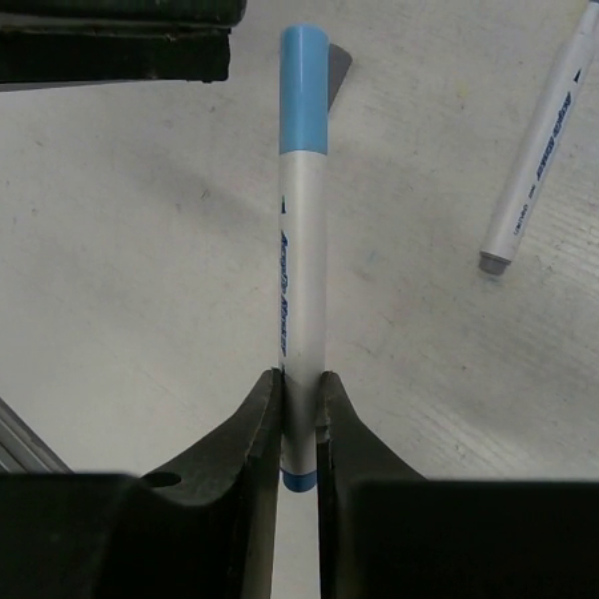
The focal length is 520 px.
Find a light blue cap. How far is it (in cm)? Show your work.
Position in the image: (304, 83)
Edges: (280, 89), (329, 89)
Span in the image = 329 - 280 = 49 px
Actual span: about 1.2 cm
Depth = focal length * actual span / span in the image = 520 * 1.2 / 49 = 12.7 cm
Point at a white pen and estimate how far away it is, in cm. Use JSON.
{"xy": [298, 280], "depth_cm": 13.5}
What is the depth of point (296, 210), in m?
0.13
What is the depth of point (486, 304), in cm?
22.0
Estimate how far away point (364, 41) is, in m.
0.24
